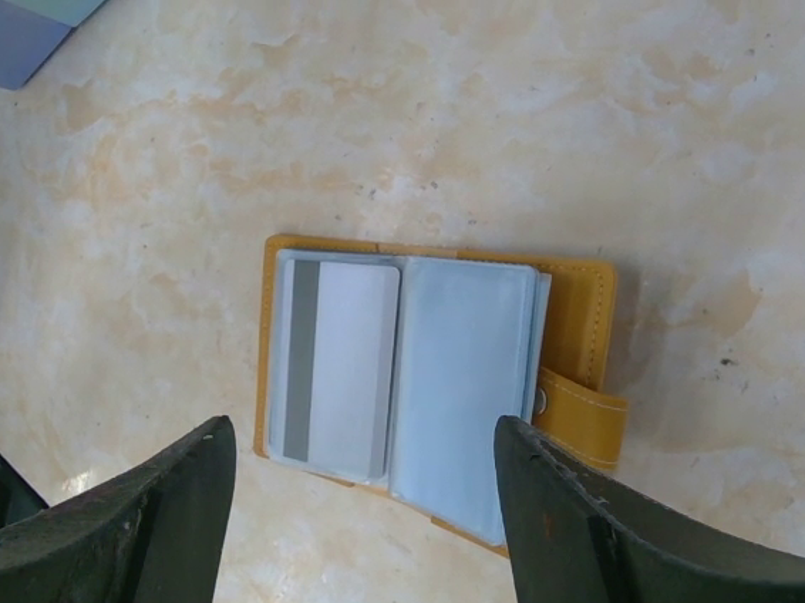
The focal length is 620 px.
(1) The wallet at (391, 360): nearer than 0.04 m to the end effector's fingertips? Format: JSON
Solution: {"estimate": false}
